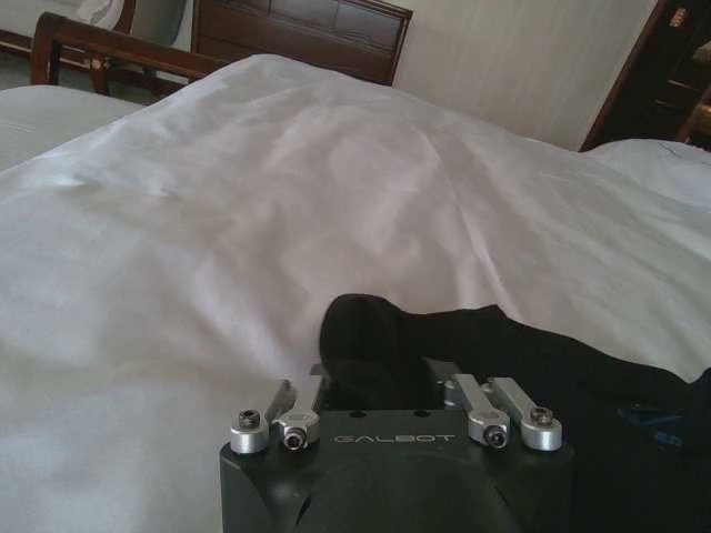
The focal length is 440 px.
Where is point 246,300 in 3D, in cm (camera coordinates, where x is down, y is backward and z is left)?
(1.6, -24.8, 6.3)

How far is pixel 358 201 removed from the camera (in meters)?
0.42

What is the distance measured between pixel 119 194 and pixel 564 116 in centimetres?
344.7

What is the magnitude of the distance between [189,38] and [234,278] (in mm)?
2929

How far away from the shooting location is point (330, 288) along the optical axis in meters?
0.28

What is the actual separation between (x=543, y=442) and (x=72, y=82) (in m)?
3.03

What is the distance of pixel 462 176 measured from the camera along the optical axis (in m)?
0.58

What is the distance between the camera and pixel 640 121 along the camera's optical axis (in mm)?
2993

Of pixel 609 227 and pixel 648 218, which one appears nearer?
pixel 609 227

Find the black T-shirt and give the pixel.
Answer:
(367, 334)

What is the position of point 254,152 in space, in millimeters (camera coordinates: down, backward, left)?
(-133, -487, 114)

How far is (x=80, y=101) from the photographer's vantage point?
1004 mm

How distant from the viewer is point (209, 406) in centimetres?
18.6

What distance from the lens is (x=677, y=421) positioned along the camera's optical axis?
0.789 feet

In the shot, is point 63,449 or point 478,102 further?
point 478,102

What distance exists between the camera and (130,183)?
343 mm

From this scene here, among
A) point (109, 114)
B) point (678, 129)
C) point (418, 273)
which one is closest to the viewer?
point (418, 273)

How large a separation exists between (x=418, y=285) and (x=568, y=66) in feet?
10.91
